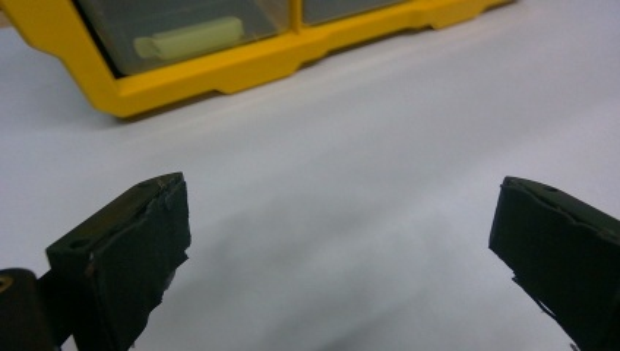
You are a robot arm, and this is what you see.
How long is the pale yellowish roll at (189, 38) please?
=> My estimate is 6.3 cm.
